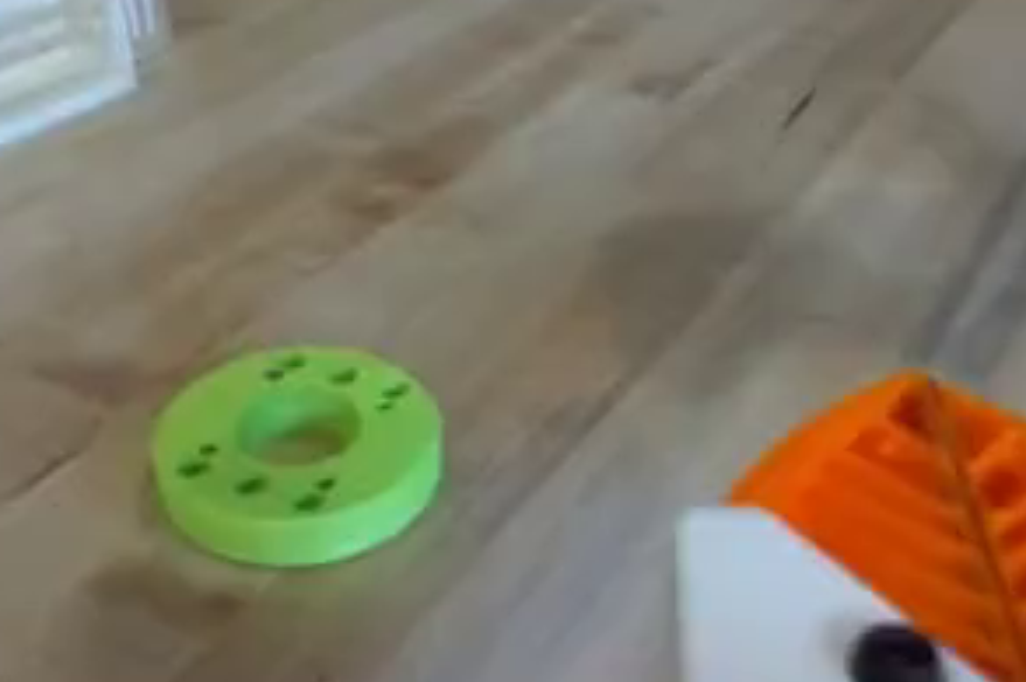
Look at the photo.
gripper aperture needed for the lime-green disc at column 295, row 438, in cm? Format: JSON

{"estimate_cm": 9}

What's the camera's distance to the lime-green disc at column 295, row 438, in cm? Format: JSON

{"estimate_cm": 42}

